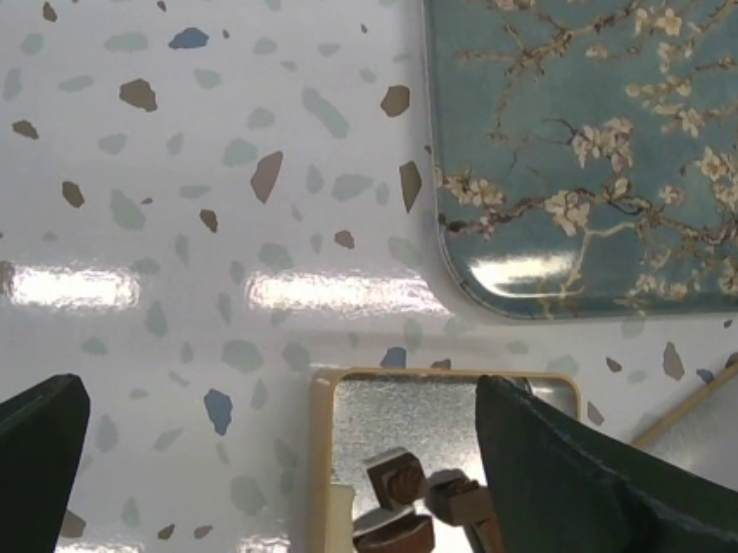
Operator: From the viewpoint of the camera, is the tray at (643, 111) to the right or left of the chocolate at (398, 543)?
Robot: right
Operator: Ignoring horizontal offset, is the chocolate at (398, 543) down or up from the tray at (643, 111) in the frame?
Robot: down
